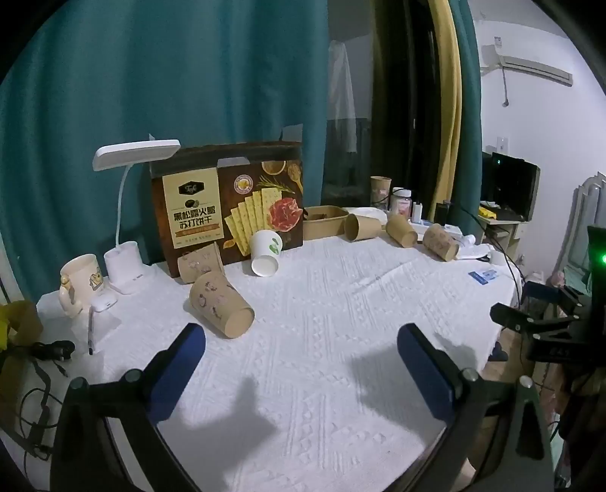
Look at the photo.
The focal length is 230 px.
Q: Say which is nearer to the lens: pixel column 309, row 329 or pixel column 433, row 409.
A: pixel column 433, row 409
Q: what's the gap in depth from pixel column 119, row 251 to pixel column 465, row 91
Report lengths in millimetres. Just the number.
A: 330
Q: What's the camera's distance to pixel column 270, row 214? Report lengths in millimetres. Just the number.
A: 524
Q: Figure out whether pixel column 463, row 305 or pixel column 276, row 176 is nearer the camera.
A: pixel column 463, row 305
Q: what is distance between pixel column 276, row 176 and pixel column 465, row 91
Report lengths in millimetres. Just the number.
A: 1158
